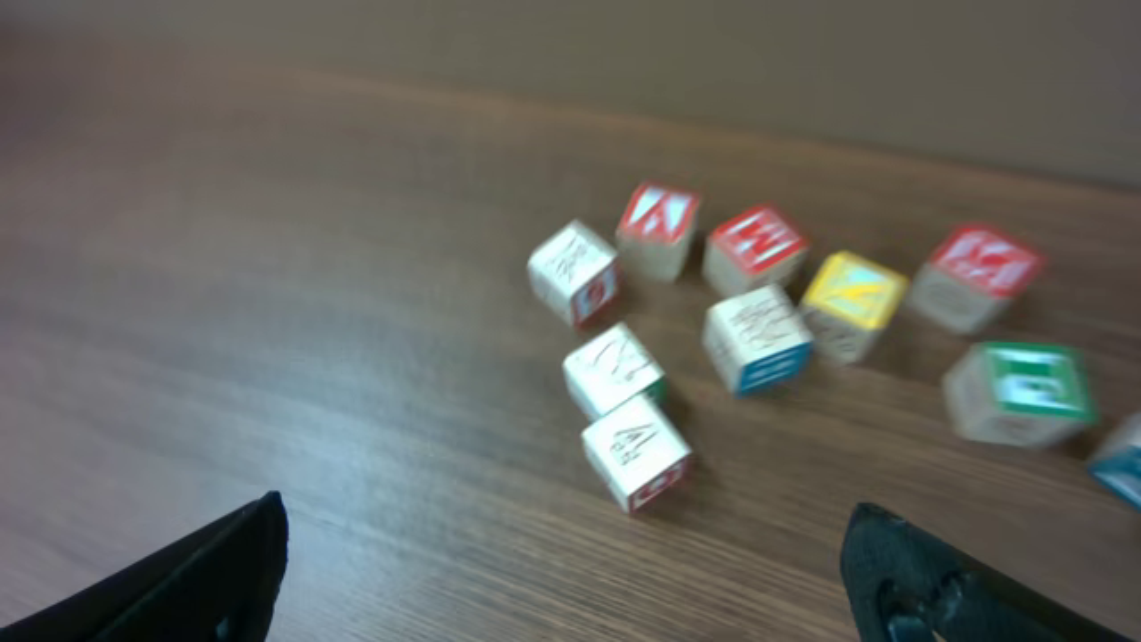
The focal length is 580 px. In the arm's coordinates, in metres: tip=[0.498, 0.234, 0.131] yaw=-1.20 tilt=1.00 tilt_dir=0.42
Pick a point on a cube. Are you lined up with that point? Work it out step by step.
Cube: at (635, 446)
Going straight down, the gripper lands at: (598, 618)
Gap right in the image ≈ 0.016 m
Gap up in the image ≈ 0.055 m
Image right, in the arm's axes = (cos(yaw), sin(yaw)) = (cos(-1.20), sin(-1.20)) = (0.362, -0.932)
Image up, in the arm's axes = (-sin(yaw), cos(yaw)) = (0.932, 0.362)
Move = gap right · image right + gap up · image up = 0.016 · (0.362, -0.932) + 0.055 · (0.932, 0.362) = (0.057, 0.005) m
New position = tip + move = (0.498, 0.234) + (0.057, 0.005) = (0.555, 0.239) m
Distance to move = √(0.057² + 0.005²) = 0.057 m
Lined up (within 0.02 m)? 0.057 ≥ 0.02, so no
